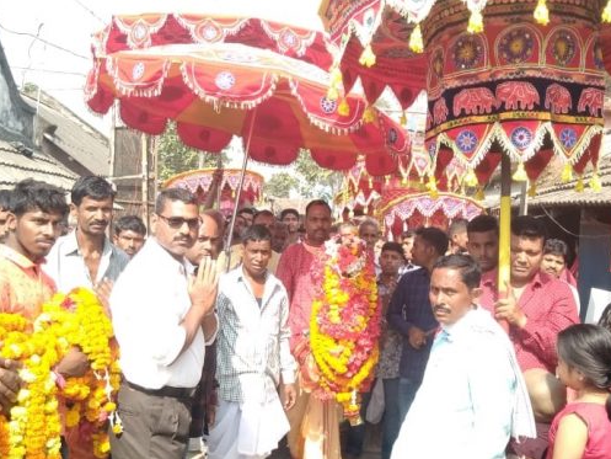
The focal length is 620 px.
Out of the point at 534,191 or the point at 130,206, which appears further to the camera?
the point at 130,206

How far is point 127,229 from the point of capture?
19.4 ft

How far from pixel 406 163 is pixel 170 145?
2270 cm

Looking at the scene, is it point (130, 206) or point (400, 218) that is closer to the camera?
point (130, 206)

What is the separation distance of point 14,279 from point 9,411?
85cm

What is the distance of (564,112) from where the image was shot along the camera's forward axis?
3454 millimetres

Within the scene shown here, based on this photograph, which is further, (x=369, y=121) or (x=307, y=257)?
(x=307, y=257)

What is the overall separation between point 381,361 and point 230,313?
65.9 inches

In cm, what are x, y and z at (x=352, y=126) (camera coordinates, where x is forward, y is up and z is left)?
(463, 77, -35)

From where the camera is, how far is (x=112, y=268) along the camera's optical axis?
15.3 ft

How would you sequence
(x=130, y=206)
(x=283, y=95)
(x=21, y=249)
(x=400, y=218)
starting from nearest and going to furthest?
(x=21, y=249)
(x=283, y=95)
(x=130, y=206)
(x=400, y=218)

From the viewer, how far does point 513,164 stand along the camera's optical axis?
4199 mm

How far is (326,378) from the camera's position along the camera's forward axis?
4.84m

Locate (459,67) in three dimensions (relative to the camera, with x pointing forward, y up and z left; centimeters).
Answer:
(368, 98, -92)

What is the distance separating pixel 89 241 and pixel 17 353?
218 cm

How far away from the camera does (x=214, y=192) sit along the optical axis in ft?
23.1

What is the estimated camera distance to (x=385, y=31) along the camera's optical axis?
13.8 feet

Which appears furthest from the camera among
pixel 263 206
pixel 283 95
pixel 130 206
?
pixel 263 206

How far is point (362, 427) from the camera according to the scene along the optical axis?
20.4ft

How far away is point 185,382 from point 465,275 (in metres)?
1.66

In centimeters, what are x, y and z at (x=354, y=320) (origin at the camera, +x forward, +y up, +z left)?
(480, -71, -38)

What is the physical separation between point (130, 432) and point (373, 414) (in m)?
3.03

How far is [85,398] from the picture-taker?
289cm
